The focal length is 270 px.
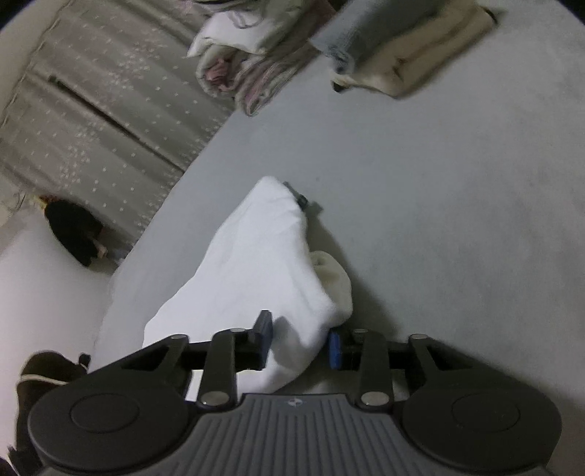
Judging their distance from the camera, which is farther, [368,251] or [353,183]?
[353,183]

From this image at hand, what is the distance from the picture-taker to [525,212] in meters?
0.097

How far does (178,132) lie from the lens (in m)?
2.022

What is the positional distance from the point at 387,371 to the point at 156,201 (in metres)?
2.637

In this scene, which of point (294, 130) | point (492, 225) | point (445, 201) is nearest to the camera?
point (492, 225)

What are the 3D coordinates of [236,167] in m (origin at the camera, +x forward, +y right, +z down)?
(0.524, -0.119, -0.175)

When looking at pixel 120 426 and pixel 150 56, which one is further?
pixel 150 56

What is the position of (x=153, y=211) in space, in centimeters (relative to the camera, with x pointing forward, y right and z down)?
(232.9, -134.8, -40.9)

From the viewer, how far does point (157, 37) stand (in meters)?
1.487

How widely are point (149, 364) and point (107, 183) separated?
2.695m

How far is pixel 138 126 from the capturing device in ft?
6.162

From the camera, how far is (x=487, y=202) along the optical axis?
0.117 meters

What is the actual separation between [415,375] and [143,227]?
9.125ft

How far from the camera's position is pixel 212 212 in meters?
0.475

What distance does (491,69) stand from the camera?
0.483ft

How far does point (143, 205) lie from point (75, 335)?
1345mm

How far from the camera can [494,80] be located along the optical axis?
14.1 cm

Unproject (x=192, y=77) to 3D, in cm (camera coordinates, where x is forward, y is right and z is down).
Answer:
(178.7, -83.8, -144.6)

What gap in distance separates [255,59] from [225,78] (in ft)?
0.398

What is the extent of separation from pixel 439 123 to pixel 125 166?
8.438 feet

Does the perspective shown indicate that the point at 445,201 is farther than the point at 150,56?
No

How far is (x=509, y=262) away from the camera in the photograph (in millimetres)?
96

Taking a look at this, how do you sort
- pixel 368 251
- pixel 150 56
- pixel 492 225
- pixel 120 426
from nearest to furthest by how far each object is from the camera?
pixel 120 426 → pixel 492 225 → pixel 368 251 → pixel 150 56
